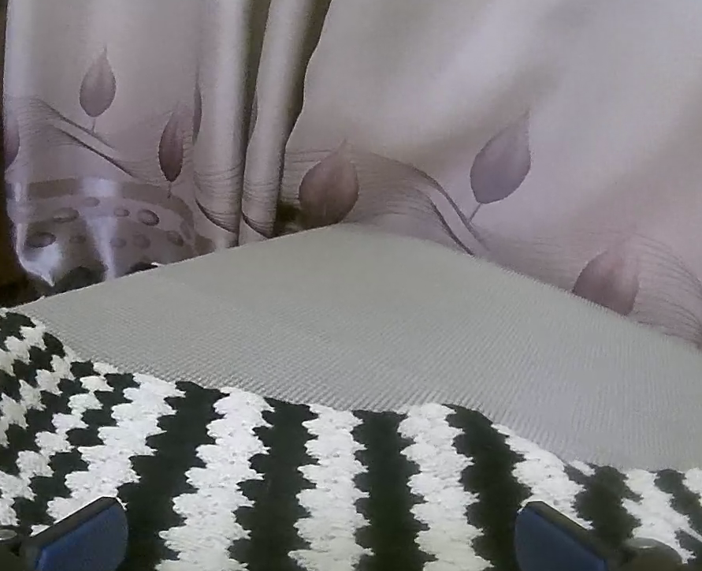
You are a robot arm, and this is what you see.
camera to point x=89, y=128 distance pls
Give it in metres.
That's 0.749 metres.
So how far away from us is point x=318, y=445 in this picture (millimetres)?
Its depth is about 220 millimetres.
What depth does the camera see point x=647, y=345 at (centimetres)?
Estimated at 42.6 centimetres.
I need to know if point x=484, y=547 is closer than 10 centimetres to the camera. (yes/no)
no
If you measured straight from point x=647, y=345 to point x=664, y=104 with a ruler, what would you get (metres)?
About 0.209 metres.
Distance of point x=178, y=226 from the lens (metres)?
It's roughly 0.765 metres from the lens.
